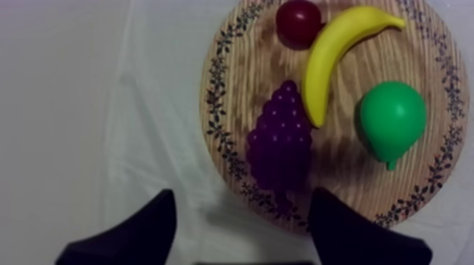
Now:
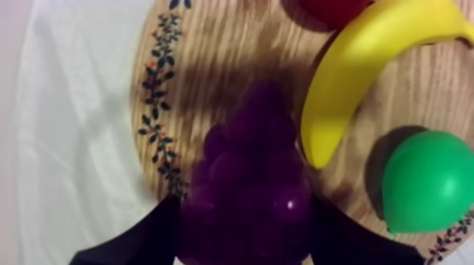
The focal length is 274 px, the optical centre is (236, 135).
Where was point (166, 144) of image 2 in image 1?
[226, 137]
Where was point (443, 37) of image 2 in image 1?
[372, 29]
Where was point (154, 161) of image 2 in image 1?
[219, 150]
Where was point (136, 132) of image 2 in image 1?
[205, 133]
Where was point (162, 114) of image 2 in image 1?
[221, 118]
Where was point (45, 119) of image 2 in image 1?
[133, 143]
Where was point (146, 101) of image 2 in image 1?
[210, 111]
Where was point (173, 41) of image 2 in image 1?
[222, 72]
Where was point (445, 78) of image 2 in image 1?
[389, 53]
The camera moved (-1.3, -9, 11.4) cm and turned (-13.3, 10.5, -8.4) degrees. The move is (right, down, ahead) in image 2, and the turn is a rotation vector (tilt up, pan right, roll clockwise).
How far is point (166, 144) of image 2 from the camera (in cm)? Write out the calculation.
Match in image 1: (226, 137)
Lens distortion: small
With the camera's turn undone = (226, 137) rotated by (13.3, -10.5, 8.4) degrees = (178, 66)
Disparity in y = 66 − 144 = -78 px
Pixels from centre = 66 − 135 = -69 px
Depth = (focal length × move down − pixels from centre × move ahead) ÷ disparity = (274 × (-9) − (-69) × 11.4) ÷ (-78) = (-2466 − (-786.6)) ÷ (-78) = -1679.4 ÷ (-78) = 21.5 cm
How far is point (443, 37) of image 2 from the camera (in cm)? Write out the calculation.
Match in image 1: (372, 29)
Lens distortion: too large to triangulate
Estimated depth ≈ 13.1 cm
